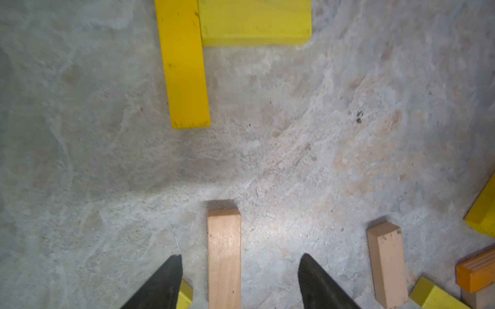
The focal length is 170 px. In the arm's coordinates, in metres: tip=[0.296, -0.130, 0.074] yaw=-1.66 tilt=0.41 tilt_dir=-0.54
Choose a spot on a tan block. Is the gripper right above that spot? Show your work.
Tan block: pixel (223, 256)
Spot straight below the gripper: (229, 220)
Offset right in the image ≈ -0.004 m
Offset up in the image ≈ -0.031 m
Image right, in the arm's axes = (cos(yaw), sin(yaw)) = (cos(-1.66), sin(-1.66)) = (-0.089, -0.996)
Image up, in the arm's axes = (-sin(yaw), cos(yaw)) = (0.996, -0.089)
Move = offset right * image right + offset up * image up = -0.004 * (-0.089, -0.996) + (-0.031) * (0.996, -0.089) = (-0.031, 0.007) m
New position = tip + move = (0.296, -0.130) + (-0.031, 0.007) = (0.265, -0.123) m
Length of the move = sqrt((-0.031)^2 + 0.007^2) = 0.032 m
Lined up (within 0.02 m)? 0.032 >= 0.02, so no
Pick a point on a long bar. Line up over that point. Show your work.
Long bar: pixel (184, 64)
Spot straight below the gripper: (229, 220)
Offset right in the image ≈ -0.032 m
Offset up in the image ≈ 0.113 m
Image right, in the arm's axes = (cos(yaw), sin(yaw)) = (cos(-1.66), sin(-1.66)) = (-0.089, -0.996)
Image up, in the arm's axes = (-sin(yaw), cos(yaw)) = (0.996, -0.089)
Move = offset right * image right + offset up * image up = -0.032 * (-0.089, -0.996) + 0.113 * (0.996, -0.089) = (0.115, 0.022) m
New position = tip + move = (0.296, -0.130) + (0.115, 0.022) = (0.411, -0.108) m
Length of the move = sqrt(0.115^2 + 0.022^2) = 0.117 m
Lined up before the move (within 0.02 m)? 0.117 >= 0.02, so no
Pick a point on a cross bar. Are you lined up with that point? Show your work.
Cross bar: pixel (254, 24)
Spot straight below the gripper: (229, 220)
Offset right in the image ≈ 0.019 m
Offset up in the image ≈ 0.143 m
Image right, in the arm's axes = (cos(yaw), sin(yaw)) = (cos(-1.66), sin(-1.66)) = (-0.089, -0.996)
Image up, in the arm's axes = (-sin(yaw), cos(yaw)) = (0.996, -0.089)
Move = offset right * image right + offset up * image up = 0.019 * (-0.089, -0.996) + 0.143 * (0.996, -0.089) = (0.141, -0.032) m
New position = tip + move = (0.296, -0.130) + (0.141, -0.032) = (0.437, -0.162) m
Length of the move = sqrt(0.141^2 + (-0.032)^2) = 0.145 m
Lined up (within 0.02 m)? 0.145 >= 0.02, so no
